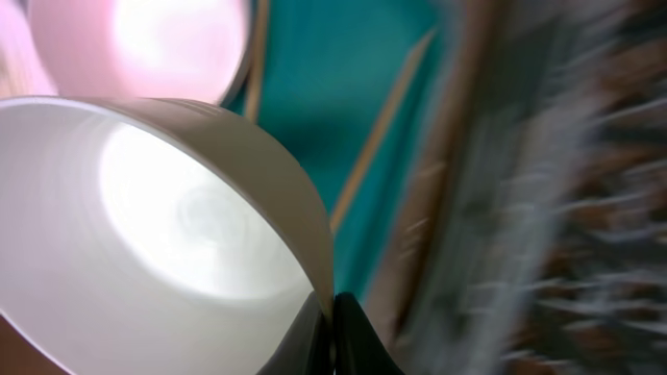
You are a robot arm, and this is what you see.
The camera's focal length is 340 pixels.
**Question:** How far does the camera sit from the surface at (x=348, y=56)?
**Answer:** About 0.211 metres.

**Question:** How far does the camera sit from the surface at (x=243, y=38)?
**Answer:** About 0.209 metres.

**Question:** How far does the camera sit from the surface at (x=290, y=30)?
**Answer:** About 0.212 metres.

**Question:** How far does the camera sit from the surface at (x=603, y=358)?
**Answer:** About 0.226 metres.

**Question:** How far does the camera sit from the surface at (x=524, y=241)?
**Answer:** About 0.218 metres.

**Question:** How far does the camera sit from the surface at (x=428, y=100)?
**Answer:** About 0.209 metres.

